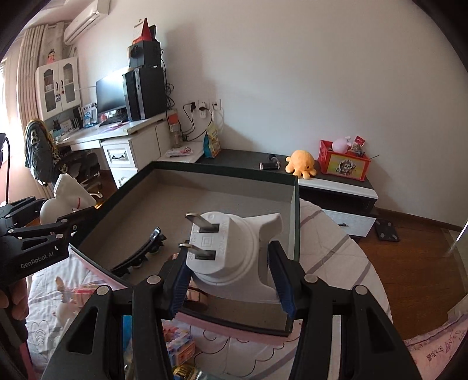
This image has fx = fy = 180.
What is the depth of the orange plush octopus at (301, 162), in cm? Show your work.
Real size ~ 15.9 cm
Edge pixels: (300, 177), (302, 149)
Apparent size = sqrt((302 - 300)**2 + (177 - 149)**2) = 28 px
Depth = focal length * real size / apparent size = 180 * 15.9 / 28 = 102.2 cm
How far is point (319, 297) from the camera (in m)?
0.06
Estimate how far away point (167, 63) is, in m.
1.02
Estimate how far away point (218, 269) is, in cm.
7.7
